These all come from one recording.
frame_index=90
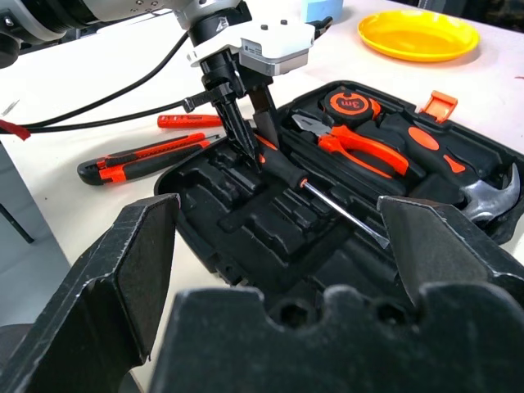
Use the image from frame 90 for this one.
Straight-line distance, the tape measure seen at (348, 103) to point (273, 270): twenty-two centimetres.
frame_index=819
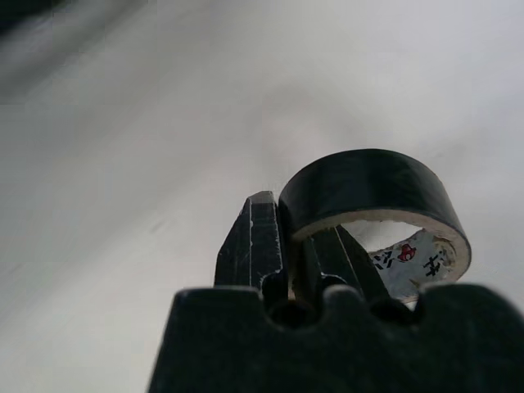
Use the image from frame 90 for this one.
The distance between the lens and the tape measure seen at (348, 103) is thirty-six centimetres.
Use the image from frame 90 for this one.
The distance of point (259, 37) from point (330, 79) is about twenty-seven centimetres.
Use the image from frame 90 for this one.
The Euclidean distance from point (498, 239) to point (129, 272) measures twenty-six centimetres.
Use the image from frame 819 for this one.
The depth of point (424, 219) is seven centimetres.
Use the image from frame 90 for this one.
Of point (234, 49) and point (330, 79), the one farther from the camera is point (330, 79).
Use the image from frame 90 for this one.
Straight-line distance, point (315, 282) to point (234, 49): eighteen centimetres.
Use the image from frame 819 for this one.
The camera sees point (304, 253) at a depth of seven centimetres.
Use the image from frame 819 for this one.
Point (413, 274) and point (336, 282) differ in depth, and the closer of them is point (336, 282).
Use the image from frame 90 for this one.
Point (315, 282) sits twenty-three centimetres from the camera.
